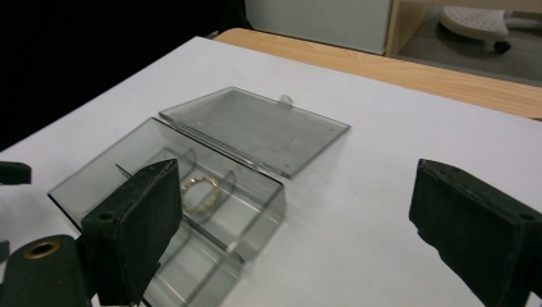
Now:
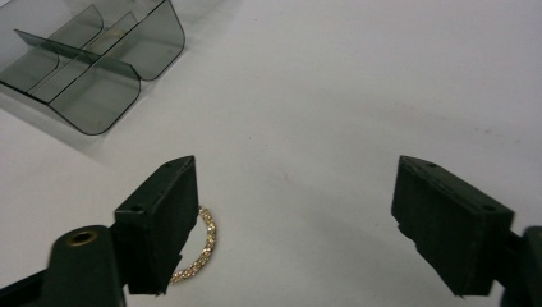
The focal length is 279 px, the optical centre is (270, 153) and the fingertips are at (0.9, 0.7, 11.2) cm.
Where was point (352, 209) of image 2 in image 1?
out of view
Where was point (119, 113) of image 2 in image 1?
[218, 298]
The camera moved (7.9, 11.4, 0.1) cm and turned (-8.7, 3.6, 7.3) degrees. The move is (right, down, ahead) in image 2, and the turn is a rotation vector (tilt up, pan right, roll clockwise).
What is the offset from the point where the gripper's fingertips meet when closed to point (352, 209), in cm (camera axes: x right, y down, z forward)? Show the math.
Same point in image 1: out of view, so can't triangulate
Depth ≈ 14.9 cm
Right of the camera = (x - centre x) · depth / focal length = (352 - 270) · 14.9 / 279 = 4.4 cm
Down from the camera = (y - centre y) · depth / focal length = (209 - 153) · 14.9 / 279 = 3.0 cm
Offset = (right, down, depth) - fingertips = (4.4, 3.0, 14.9) - (0.9, 0.7, 11.2) = (3.5, 2.3, 3.7) cm
Between the fingers? no
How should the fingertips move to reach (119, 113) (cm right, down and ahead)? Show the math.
Same point in image 1: (218, 298)
Lens distortion: small
With the camera's turn undone = (218, 298) rotated by (8.7, -3.6, -7.3) degrees = (219, 255)
Parallax in y = 255 - 113 = 142 px
Pixels from centre = 255 - 153 = 102 px
Depth = (focal length · move down - pixels from centre · move ahead) / parallax = (279 · 11.4 - 102 · 0.1) / 142 = (3180.6 - 10.2) / 142 = 3170.4 / 142 = 22.3 cm
Right of the camera = (x - centre x) · depth / focal length = (119 - 270) · 22.3 / 279 = -12.1 cm
Down from the camera = (y - centre y) · depth / focal length = (113 - 153) · 22.3 / 279 = -3.2 cm
Offset = (right, down, depth) - fingertips = (-12.1, -3.2, 22.3) - (0.9, 0.7, 11.2) = (-13.0, -3.9, 11.1) cm
Between the fingers? no
